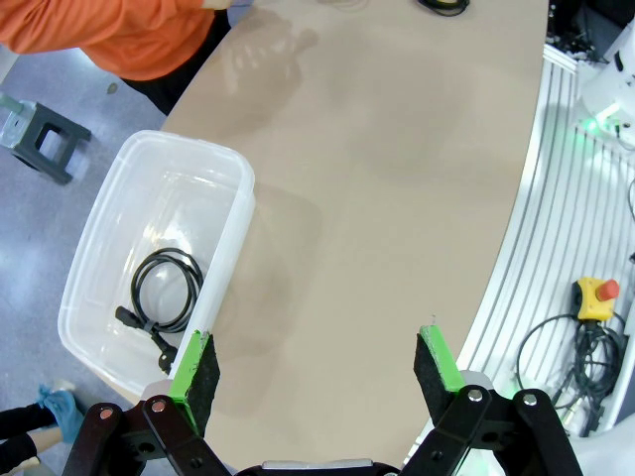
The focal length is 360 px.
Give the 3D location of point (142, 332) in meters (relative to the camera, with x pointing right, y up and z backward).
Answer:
(-0.267, -0.136, -0.499)

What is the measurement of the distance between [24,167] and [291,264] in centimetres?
221.0

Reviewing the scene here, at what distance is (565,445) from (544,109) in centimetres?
85.5

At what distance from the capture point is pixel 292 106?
0.567 meters

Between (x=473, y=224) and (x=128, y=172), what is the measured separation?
20.27 inches

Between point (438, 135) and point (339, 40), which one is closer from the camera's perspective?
point (438, 135)

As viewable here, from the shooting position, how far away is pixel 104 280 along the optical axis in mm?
481

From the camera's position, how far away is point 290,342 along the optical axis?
493mm

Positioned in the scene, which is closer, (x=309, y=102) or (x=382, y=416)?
(x=382, y=416)

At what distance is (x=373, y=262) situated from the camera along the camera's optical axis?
50.5cm

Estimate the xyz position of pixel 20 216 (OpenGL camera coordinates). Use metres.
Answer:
(-1.773, 0.167, -1.629)

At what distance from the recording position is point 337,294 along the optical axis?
500 millimetres

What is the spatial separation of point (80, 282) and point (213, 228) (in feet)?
0.711

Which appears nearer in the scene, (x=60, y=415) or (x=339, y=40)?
(x=339, y=40)

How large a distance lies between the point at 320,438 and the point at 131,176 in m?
0.469

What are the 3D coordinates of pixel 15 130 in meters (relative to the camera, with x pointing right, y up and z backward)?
(-1.445, 0.548, -1.223)

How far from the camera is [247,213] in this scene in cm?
47.7

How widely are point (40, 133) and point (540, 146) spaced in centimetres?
204.7

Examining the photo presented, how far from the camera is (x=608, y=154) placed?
64.8 cm

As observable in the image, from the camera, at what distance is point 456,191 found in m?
0.515

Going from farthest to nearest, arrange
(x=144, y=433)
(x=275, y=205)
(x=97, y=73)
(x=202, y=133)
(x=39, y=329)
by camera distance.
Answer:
1. (x=97, y=73)
2. (x=39, y=329)
3. (x=202, y=133)
4. (x=275, y=205)
5. (x=144, y=433)

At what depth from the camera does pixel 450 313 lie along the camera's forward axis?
0.481 m

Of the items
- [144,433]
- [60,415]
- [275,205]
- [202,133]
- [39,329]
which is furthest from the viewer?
[39,329]
